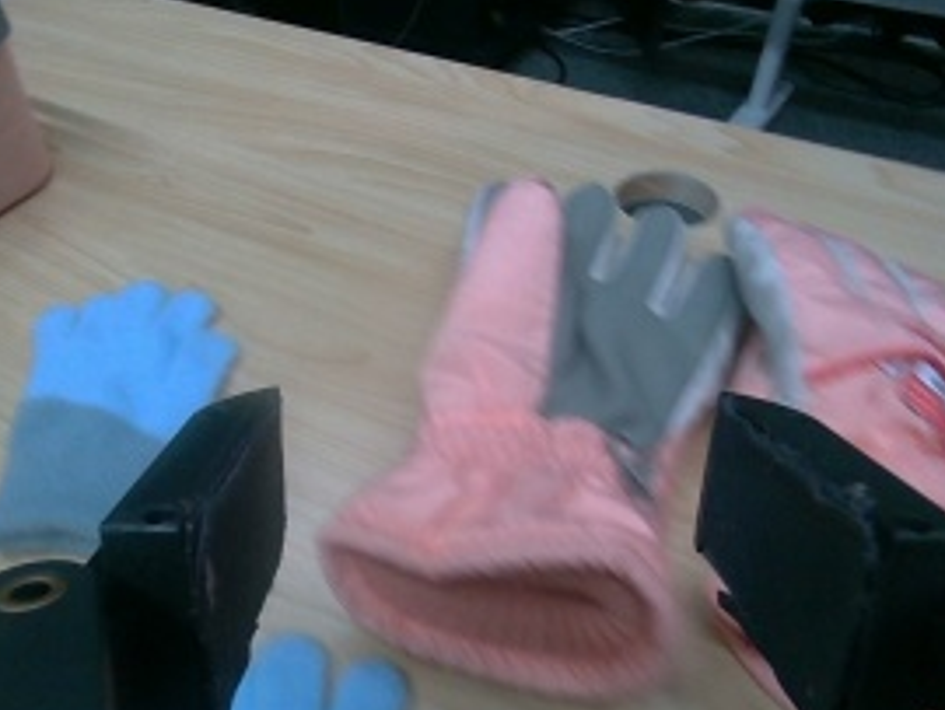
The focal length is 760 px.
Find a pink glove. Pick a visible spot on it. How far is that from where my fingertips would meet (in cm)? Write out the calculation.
Where the fingertips would meet: at (478, 456), depth ≈ 11.2 cm
Pink glove: at (495, 557), depth ≈ 18.8 cm
Ahead = object depth − fingertip depth = 18.8 − 11.2 = 7.6 cm
Right of the fingertips ≈ 1.0 cm
Down from the fingertips ≈ 3.0 cm
Distance = √(ahead² + right² + down²) = √(7.6² + 1.0² + 3.0²) = 8.2 cm
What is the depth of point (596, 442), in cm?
22.3
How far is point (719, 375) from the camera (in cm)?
25.2
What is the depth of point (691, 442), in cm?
26.9
